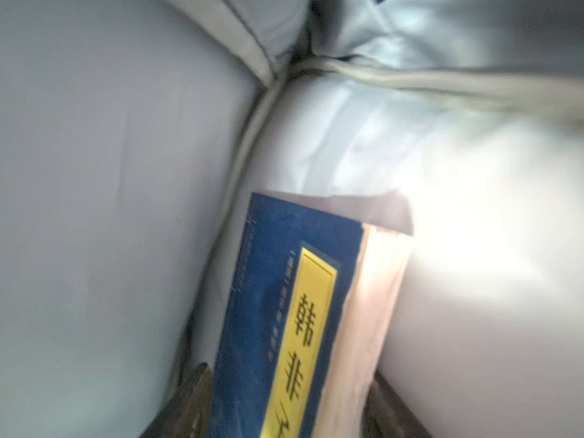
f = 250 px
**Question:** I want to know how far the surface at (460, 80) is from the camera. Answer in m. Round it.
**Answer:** Roughly 0.08 meters.

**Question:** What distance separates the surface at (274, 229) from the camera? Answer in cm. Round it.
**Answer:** It's 11 centimeters away.

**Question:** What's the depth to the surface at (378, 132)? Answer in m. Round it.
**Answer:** Close to 0.09 meters.

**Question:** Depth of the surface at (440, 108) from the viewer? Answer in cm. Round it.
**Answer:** About 8 centimeters from the camera.

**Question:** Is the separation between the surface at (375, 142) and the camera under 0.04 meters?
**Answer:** no

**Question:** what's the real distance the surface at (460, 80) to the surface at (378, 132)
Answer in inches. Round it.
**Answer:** Straight line: 1 inch.

